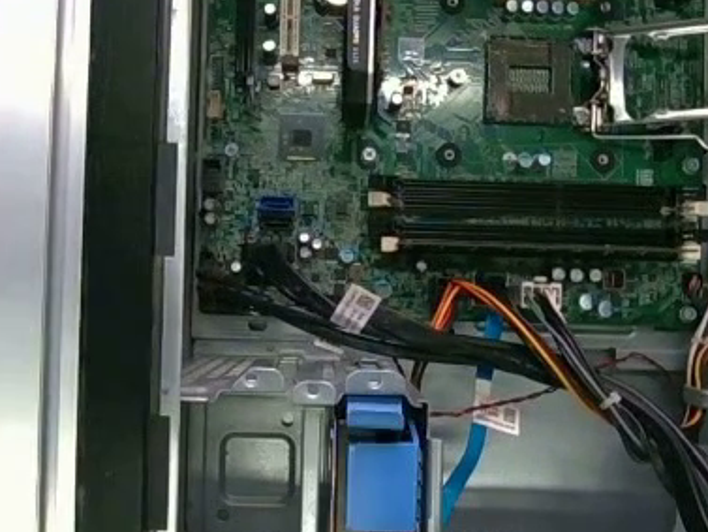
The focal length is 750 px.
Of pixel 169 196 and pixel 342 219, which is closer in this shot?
pixel 169 196

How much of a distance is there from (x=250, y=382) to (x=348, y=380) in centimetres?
2.9

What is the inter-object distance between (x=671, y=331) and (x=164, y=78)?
0.281 metres

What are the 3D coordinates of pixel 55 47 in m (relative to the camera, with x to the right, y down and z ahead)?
(-0.154, -0.112, 0.379)

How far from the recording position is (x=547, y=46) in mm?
368

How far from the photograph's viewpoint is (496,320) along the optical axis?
12.78 inches

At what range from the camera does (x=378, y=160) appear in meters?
0.364

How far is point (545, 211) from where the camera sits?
0.359 metres

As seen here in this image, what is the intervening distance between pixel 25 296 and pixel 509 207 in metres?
0.246

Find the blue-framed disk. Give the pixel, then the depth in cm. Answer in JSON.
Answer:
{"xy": [382, 472], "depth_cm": 21.8}

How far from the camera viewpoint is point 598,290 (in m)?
0.364

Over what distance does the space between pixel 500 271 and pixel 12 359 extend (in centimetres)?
24.8

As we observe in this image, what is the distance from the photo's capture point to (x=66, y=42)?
38.1cm

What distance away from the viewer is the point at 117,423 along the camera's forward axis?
0.200 metres

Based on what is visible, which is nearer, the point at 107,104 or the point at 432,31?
the point at 107,104

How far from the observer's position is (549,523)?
37.8 cm

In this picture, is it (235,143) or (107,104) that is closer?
(107,104)

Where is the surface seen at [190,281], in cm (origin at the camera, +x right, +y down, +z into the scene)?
(-7.3, 0.7, 33.2)
